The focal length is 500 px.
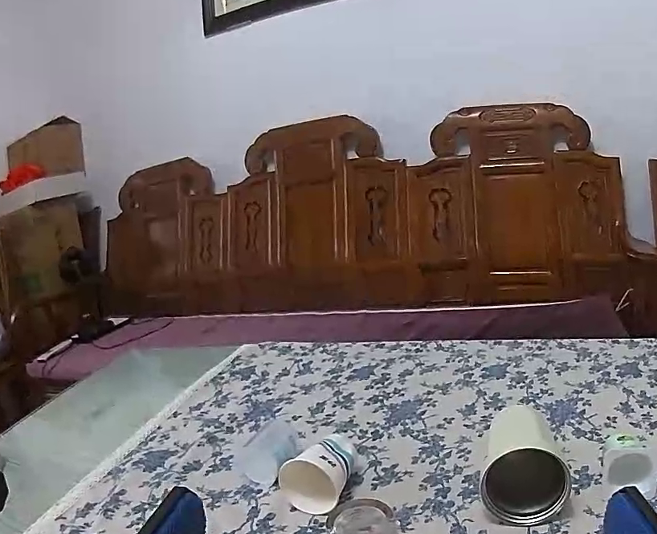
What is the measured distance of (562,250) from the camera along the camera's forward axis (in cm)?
141.6

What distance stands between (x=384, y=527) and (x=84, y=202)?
238.1cm

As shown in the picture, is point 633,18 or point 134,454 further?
point 633,18

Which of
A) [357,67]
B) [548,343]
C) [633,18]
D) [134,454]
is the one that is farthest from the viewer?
[357,67]

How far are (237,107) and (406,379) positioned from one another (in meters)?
1.44

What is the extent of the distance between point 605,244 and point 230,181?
1.39 metres

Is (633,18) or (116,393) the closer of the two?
(116,393)

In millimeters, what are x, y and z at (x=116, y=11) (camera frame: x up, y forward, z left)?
(1282, 2042, 1068)

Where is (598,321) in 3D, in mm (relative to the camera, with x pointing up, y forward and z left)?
(-130, 1200, -731)

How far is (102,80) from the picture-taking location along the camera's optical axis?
6.996 ft

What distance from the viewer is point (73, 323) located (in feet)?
6.33

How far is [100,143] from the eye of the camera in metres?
2.19

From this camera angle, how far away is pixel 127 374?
1.05 m

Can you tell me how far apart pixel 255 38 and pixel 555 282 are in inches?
56.18

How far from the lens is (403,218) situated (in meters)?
1.63

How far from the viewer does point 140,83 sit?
6.709ft

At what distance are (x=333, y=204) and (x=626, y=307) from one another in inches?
40.00

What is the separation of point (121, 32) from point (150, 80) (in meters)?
0.36

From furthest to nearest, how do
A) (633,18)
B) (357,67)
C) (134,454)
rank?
(357,67) → (633,18) → (134,454)

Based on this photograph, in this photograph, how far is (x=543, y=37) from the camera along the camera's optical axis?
1.41 metres

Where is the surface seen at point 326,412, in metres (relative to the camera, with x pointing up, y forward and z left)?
(-0.218, 0.727, 0.005)

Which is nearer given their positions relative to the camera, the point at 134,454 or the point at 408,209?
the point at 134,454

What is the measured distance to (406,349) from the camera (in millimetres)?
929
